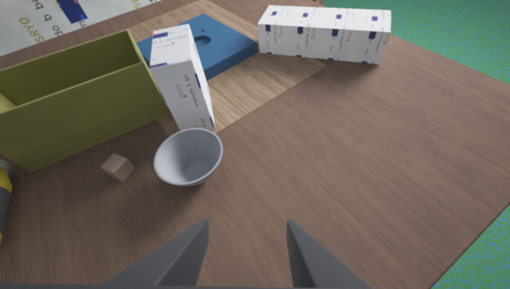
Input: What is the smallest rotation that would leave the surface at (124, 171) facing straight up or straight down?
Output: 90°
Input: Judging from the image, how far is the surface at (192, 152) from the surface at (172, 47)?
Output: 142 millimetres
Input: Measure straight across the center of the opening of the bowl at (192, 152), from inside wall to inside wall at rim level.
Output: 83 millimetres
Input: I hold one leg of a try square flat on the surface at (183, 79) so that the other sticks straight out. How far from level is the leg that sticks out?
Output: 0°
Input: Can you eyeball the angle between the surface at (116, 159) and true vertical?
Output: 89°
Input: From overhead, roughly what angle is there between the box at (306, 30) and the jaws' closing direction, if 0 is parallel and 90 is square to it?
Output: 18°
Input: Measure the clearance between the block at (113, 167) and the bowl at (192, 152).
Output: 57 millimetres
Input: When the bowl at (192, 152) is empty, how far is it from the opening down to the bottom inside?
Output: 42 millimetres
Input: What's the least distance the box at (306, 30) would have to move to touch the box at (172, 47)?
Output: 148 millimetres
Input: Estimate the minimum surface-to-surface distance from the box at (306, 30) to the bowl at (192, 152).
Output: 258 millimetres
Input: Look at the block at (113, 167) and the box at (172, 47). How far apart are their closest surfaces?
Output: 83 millimetres
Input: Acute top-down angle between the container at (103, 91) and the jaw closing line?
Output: 29°
